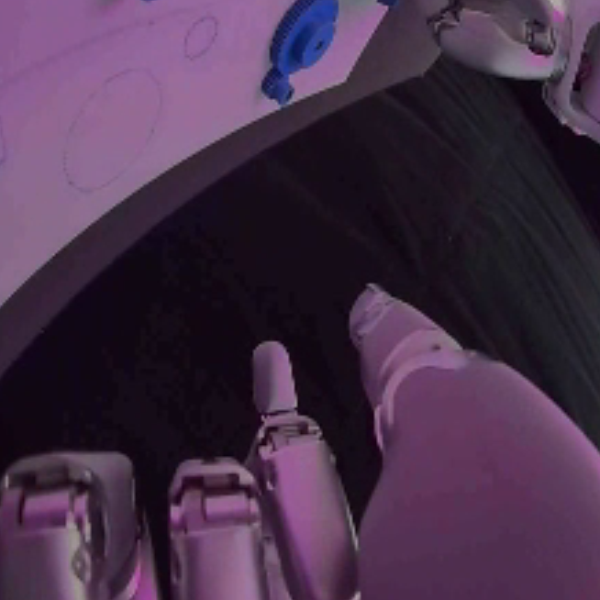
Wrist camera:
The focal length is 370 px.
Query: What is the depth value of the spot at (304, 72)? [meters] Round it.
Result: Roughly 0.34 m from the viewpoint.
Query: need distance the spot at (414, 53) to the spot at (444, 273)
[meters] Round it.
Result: About 0.54 m.
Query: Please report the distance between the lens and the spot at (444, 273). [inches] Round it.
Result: 39 in.
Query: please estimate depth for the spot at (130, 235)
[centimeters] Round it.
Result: The depth is 30 cm.
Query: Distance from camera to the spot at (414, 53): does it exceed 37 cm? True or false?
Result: True.
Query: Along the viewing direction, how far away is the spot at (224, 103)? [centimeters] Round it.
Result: 27 cm from the camera.
